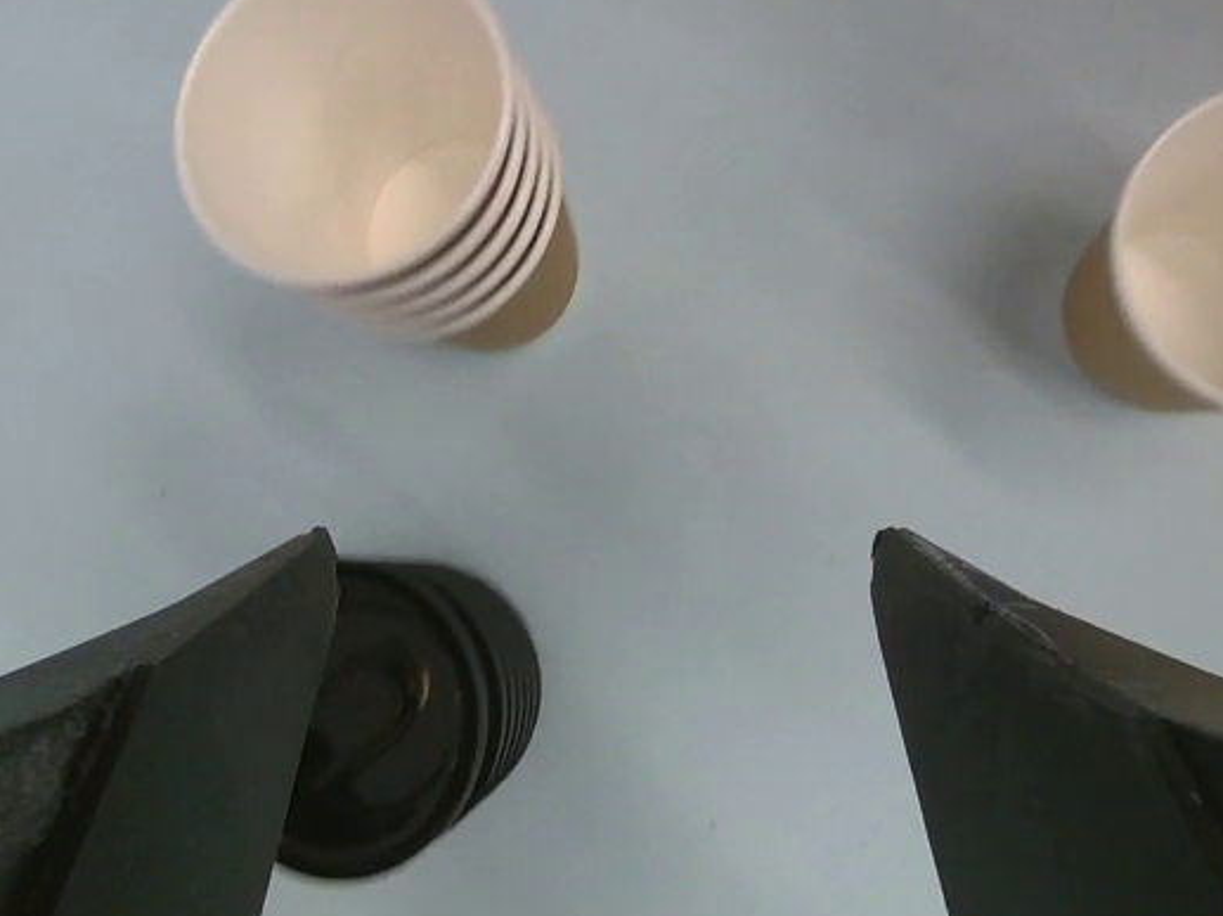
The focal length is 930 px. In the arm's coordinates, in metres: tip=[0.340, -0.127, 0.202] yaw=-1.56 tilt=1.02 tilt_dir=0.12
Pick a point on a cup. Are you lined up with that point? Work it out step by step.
Cup: pixel (1214, 297)
Spot straight below the gripper: (707, 563)
Offset right in the image ≈ 0.175 m
Offset up in the image ≈ 0.087 m
Image right, in the arm's axes = (cos(yaw), sin(yaw)) = (cos(-1.56), sin(-1.56)) = (0.011, -1.000)
Image up, in the arm's axes = (-sin(yaw), cos(yaw)) = (1.000, 0.011)
Move = offset right × image right + offset up × image up = 0.175 × (0.011, -1.000) + 0.087 × (1.000, 0.011) = (0.089, -0.174) m
Target = tip + move = (0.340, -0.127) + (0.089, -0.174) = (0.429, -0.301) m
Length of the move = √(0.089² + (-0.174)²) = 0.195 m
Lined up (within 0.02 m)? 0.195 ≥ 0.02, so no
